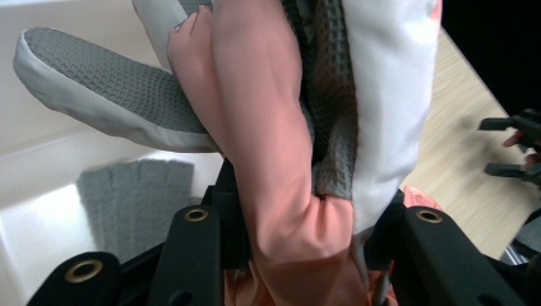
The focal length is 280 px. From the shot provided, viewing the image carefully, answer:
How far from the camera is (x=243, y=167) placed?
0.228ft

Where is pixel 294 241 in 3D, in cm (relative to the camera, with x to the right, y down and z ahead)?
(0.6, 2.2, 6.8)

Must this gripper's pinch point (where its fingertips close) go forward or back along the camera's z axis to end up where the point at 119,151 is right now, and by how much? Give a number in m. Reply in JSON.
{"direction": "forward", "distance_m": 0.154}

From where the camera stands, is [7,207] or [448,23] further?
[448,23]

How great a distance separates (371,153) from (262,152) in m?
0.025

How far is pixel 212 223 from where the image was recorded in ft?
0.222

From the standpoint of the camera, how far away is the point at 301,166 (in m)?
0.068

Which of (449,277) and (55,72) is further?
(55,72)

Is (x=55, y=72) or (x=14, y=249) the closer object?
(x=55, y=72)

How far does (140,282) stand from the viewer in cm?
6.4

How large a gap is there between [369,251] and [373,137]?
0.114ft

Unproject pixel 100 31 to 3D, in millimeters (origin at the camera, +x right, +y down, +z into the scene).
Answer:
(-186, -133, 300)

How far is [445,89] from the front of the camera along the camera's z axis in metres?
0.506

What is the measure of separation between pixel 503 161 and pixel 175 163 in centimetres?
55.5

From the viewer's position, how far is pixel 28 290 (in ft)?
0.696

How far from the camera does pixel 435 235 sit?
0.063 metres

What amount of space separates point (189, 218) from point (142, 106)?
0.037 metres

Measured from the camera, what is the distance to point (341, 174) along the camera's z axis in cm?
6.8

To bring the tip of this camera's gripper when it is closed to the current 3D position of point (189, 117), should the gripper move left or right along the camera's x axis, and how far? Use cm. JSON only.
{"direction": "left", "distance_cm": 3.5}

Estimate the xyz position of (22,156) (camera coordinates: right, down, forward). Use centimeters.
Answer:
(-21.5, 0.3, 23.8)

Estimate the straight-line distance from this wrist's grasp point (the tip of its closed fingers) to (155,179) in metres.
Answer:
0.179

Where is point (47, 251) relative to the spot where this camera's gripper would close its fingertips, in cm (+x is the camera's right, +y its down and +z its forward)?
(-19.1, 7.3, 11.0)

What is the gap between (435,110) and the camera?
47.4 centimetres

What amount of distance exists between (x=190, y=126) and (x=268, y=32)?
40 mm

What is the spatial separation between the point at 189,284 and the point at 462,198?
19.07 inches

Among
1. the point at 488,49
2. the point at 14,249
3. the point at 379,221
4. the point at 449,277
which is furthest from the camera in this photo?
the point at 488,49

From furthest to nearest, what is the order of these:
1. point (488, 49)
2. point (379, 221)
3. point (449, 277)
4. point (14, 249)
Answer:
point (488, 49) > point (14, 249) > point (379, 221) > point (449, 277)
